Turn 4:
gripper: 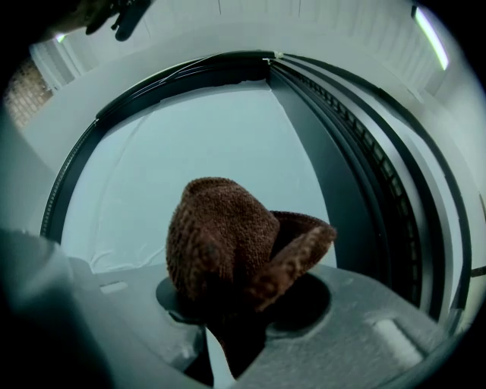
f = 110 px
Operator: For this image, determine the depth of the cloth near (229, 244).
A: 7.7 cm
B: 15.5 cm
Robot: A: 7.7 cm
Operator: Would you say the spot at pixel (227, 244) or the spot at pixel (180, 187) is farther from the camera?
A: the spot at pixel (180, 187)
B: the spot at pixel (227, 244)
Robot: A: the spot at pixel (180, 187)
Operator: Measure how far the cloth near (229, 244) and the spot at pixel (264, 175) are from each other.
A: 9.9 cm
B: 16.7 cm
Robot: A: 9.9 cm
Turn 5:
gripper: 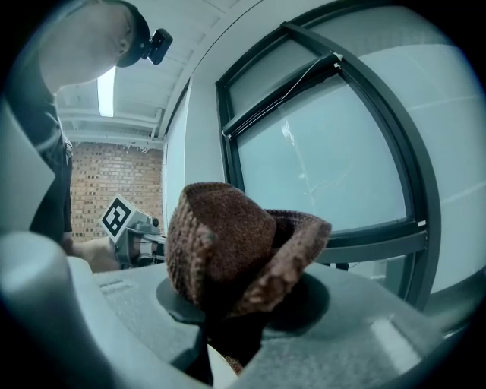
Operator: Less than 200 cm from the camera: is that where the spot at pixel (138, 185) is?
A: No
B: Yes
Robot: B: Yes
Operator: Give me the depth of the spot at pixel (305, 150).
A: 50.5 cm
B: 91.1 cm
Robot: A: 50.5 cm
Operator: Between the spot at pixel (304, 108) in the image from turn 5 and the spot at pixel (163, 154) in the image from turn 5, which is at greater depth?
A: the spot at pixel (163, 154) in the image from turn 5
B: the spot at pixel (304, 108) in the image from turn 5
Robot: A: the spot at pixel (163, 154) in the image from turn 5
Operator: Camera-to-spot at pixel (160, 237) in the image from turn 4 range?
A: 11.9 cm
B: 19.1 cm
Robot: A: 11.9 cm
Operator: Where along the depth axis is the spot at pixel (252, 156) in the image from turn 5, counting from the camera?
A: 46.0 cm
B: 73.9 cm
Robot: B: 73.9 cm
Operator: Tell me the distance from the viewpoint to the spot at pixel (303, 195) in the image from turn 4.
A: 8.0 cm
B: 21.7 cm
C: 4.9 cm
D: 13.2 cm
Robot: D: 13.2 cm
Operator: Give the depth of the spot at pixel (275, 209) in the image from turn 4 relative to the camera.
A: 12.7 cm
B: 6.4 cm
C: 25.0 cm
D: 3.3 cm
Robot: A: 12.7 cm
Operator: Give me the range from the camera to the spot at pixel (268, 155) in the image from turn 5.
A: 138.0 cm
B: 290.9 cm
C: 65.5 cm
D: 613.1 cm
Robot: C: 65.5 cm
